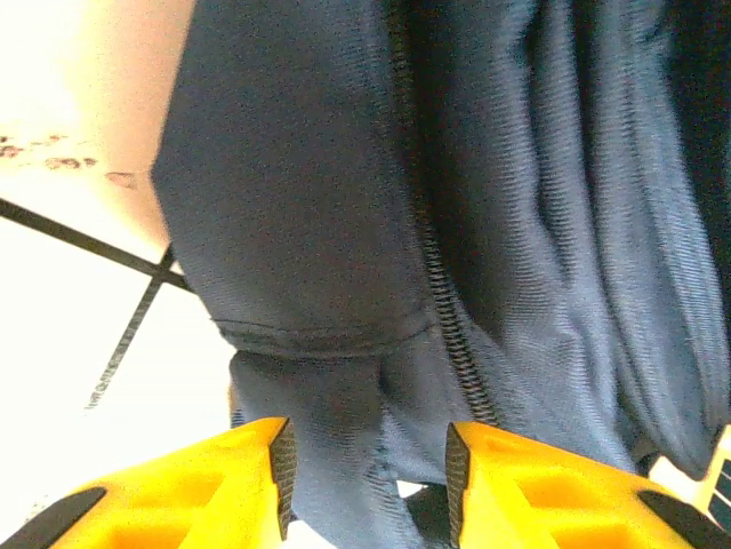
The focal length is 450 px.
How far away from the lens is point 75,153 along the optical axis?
0.108 metres

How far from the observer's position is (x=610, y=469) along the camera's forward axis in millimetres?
69

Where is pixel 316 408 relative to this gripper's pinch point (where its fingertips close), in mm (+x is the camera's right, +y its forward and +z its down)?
(-12, 9, -4)

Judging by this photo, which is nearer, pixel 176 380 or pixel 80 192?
pixel 80 192

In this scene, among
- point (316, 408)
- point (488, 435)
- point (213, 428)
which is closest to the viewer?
point (488, 435)

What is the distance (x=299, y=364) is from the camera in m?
0.106

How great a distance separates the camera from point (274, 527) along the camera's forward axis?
7.9cm

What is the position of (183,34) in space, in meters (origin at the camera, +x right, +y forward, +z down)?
(-0.048, 0.118, -0.064)

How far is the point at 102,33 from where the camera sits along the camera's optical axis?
10.6 cm

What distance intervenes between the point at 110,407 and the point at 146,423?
1.3 cm

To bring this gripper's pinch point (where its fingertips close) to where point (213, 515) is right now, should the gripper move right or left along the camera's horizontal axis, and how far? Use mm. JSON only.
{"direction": "left", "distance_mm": 21}

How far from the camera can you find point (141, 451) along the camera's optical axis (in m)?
0.138

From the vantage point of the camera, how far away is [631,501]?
61mm

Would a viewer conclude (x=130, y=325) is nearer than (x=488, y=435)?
No

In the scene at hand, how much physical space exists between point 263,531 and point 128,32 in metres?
0.115

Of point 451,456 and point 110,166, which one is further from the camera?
point 110,166

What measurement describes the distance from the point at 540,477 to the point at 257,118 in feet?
0.272

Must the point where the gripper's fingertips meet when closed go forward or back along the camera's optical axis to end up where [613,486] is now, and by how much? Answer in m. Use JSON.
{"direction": "back", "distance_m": 0.029}

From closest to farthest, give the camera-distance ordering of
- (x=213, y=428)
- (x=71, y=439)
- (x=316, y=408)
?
(x=316, y=408)
(x=71, y=439)
(x=213, y=428)

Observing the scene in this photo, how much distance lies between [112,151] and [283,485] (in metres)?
0.091

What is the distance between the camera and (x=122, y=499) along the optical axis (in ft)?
0.202

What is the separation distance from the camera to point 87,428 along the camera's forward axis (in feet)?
0.412

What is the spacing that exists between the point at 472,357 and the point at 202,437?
0.340 feet

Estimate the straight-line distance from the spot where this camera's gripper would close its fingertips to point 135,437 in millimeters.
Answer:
84

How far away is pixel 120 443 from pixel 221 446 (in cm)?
7.7

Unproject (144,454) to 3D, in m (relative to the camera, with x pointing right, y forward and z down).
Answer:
(-0.068, 0.140, 0.055)

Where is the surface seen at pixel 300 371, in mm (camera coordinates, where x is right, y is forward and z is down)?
(-15, 106, 22)
